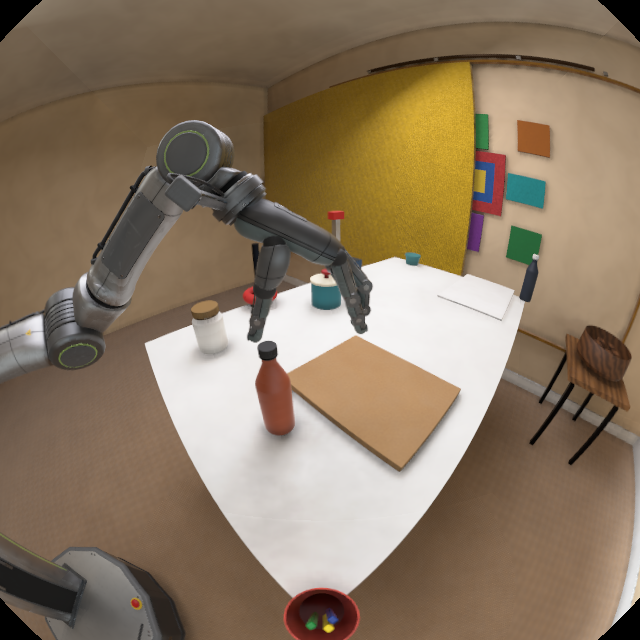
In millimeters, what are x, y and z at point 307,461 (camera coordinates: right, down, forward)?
(-22, 245, 396)

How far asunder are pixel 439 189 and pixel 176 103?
2.767m

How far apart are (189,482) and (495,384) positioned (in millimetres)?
1349

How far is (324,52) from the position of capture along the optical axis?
1.457m

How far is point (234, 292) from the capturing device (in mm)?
3065

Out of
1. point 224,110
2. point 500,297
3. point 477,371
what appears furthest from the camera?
point 224,110

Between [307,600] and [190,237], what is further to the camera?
[190,237]

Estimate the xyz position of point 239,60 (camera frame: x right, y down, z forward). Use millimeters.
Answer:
(-784, -2526, 1468)

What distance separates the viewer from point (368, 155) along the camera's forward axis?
176.2 centimetres

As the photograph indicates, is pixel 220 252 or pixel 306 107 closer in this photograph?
pixel 306 107

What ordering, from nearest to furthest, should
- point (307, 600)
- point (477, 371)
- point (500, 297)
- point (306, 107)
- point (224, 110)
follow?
point (307, 600)
point (477, 371)
point (500, 297)
point (306, 107)
point (224, 110)

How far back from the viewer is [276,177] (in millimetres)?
2697

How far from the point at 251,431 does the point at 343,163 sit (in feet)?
7.334

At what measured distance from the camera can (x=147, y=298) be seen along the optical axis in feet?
7.947

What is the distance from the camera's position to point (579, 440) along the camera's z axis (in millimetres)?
934

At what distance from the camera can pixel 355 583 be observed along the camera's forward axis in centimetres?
20.6

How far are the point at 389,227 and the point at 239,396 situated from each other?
180.2 cm

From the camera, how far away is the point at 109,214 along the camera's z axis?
1.796 m

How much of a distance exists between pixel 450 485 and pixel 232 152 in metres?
1.437

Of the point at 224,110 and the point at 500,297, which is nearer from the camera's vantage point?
the point at 500,297

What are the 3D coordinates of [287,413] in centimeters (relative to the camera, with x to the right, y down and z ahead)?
(-5.7, 16.3, 42.2)

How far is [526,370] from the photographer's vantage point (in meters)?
1.428

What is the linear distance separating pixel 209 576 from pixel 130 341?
2234 millimetres
